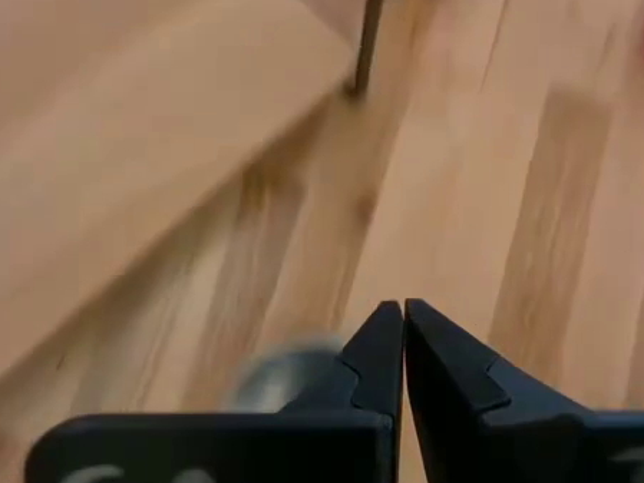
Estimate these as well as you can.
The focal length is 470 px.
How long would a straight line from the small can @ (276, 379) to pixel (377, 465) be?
25.1 cm
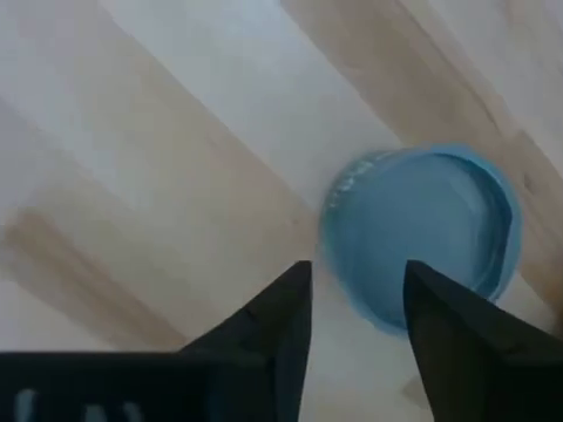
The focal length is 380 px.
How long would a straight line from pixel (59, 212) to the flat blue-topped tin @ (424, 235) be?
13.3 cm
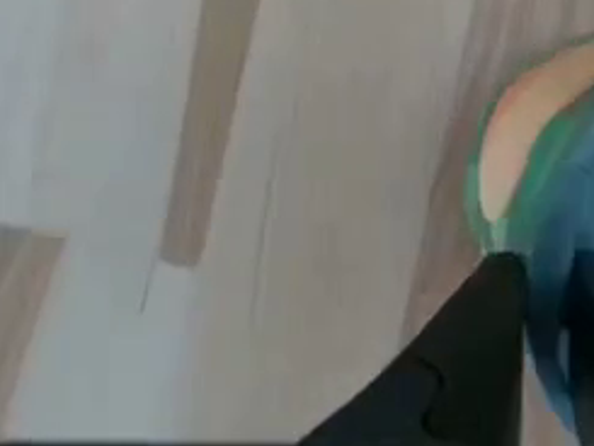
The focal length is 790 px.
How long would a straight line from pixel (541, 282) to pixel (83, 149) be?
10.0 cm
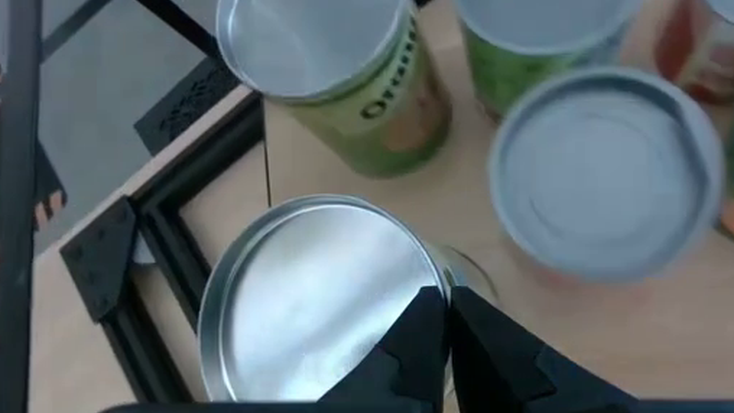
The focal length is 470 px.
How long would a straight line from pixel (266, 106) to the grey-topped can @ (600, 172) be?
20.1 cm
